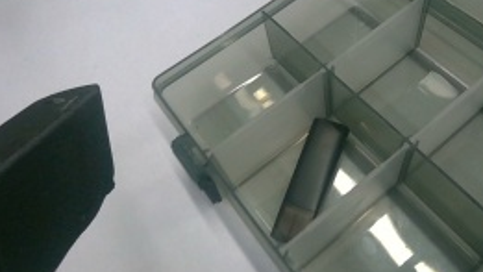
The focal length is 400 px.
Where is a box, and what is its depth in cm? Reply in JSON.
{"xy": [371, 69], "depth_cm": 20.4}
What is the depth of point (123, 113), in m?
0.228
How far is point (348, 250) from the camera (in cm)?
17.4
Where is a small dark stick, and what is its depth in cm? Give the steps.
Location: (311, 180)
Endpoints: (293, 176), (329, 190)
Apparent span = √((329 − 293)² + (190 − 176)²) = 39 px
Real span ≈ 1.8 cm
Distance from the camera = focal length × real span ÷ apparent span = 400 × 1.8 ÷ 39 = 18.5 cm
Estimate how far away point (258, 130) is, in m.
0.172
